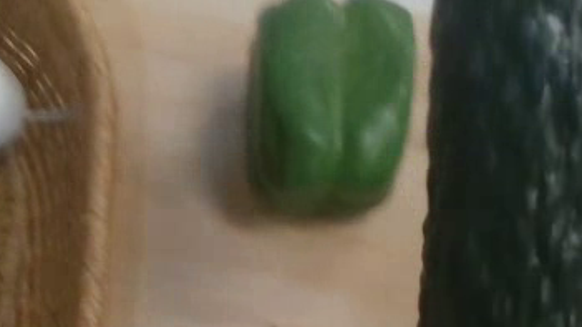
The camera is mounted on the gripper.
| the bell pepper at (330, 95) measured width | 0.062m |
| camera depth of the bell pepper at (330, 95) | 0.378m |
